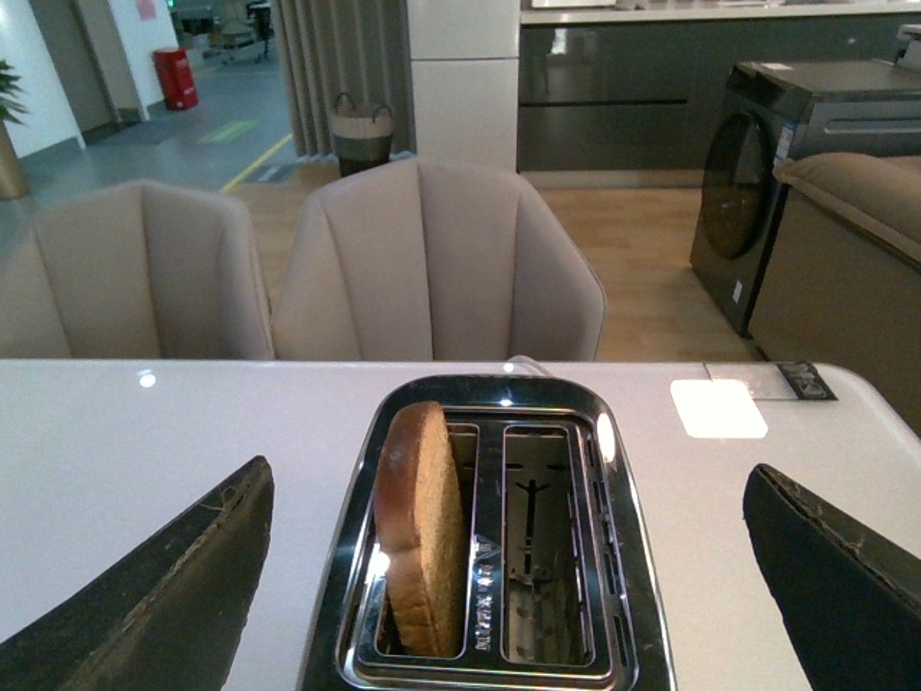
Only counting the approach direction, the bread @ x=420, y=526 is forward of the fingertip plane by 3.9 in.
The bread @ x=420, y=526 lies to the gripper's left.
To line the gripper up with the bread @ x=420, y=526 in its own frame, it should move 1.0 in to the left and 4.6 in down.
